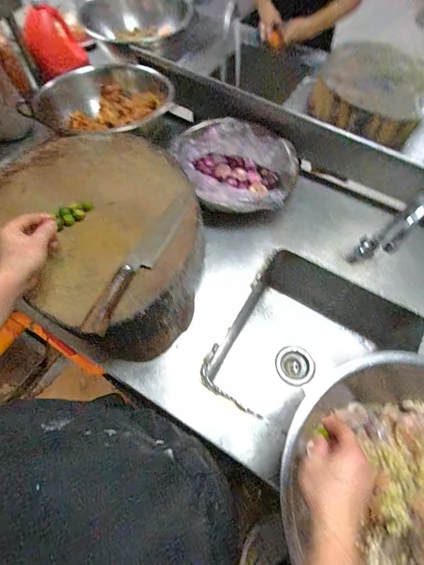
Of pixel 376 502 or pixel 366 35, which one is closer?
pixel 376 502

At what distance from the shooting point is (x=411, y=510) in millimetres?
498

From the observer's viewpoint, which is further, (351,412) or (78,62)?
(78,62)

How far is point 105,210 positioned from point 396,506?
0.750 m

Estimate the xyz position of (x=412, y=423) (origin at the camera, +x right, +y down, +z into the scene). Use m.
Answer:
(0.381, 0.268, 0.572)

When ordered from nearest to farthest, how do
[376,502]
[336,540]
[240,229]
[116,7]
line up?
[336,540] < [376,502] < [240,229] < [116,7]

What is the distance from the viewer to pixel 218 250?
84.6cm

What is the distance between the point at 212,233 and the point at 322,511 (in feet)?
2.147

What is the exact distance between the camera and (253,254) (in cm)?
86.8

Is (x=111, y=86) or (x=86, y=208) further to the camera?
(x=111, y=86)

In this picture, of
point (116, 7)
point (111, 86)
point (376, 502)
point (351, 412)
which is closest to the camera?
point (376, 502)

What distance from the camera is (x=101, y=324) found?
1.624ft

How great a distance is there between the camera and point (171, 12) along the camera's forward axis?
1143mm

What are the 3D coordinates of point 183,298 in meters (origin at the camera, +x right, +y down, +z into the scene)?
(-0.059, 0.033, 0.619)

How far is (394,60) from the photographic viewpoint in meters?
1.092

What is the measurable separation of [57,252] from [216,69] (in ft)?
3.335

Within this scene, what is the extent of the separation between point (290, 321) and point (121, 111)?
2.831ft

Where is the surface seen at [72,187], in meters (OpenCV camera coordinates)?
(-0.341, -0.231, 0.734)

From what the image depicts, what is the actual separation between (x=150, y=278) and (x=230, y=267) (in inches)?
14.22

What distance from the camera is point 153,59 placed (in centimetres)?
96.4

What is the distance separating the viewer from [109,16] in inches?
45.02

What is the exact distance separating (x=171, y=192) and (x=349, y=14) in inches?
46.42

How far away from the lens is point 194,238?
588 mm
